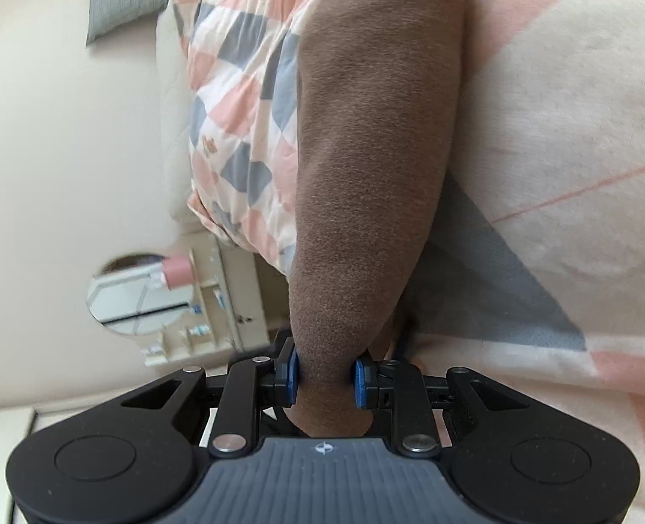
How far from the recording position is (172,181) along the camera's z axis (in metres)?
1.124

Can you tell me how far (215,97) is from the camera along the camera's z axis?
587 mm

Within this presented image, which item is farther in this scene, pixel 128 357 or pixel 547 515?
pixel 128 357

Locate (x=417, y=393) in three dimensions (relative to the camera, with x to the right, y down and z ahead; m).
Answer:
(0.025, 0.035, 0.077)

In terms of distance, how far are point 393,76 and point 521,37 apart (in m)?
0.058

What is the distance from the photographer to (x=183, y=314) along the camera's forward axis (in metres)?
1.324

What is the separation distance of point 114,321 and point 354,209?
59.49 inches

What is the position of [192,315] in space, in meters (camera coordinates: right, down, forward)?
(-0.583, 0.233, 1.336)

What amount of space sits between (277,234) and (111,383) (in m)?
1.403

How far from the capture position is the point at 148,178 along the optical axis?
1166 mm

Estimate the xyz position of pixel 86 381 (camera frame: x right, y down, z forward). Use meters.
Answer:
(-1.201, 0.581, 1.208)

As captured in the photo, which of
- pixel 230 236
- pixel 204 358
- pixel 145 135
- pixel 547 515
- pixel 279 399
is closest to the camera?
pixel 547 515

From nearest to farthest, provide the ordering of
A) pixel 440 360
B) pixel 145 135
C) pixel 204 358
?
pixel 440 360 < pixel 145 135 < pixel 204 358

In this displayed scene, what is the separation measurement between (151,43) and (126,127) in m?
0.365

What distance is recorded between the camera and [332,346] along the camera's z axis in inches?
4.44

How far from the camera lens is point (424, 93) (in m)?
0.089

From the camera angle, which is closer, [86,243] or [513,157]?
[513,157]

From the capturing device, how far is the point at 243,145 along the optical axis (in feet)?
1.771

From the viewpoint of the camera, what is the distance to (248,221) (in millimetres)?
652

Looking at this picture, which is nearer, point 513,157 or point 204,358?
point 513,157

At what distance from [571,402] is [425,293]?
103 mm

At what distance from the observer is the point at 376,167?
0.323ft

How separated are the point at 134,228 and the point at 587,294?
4.778 feet
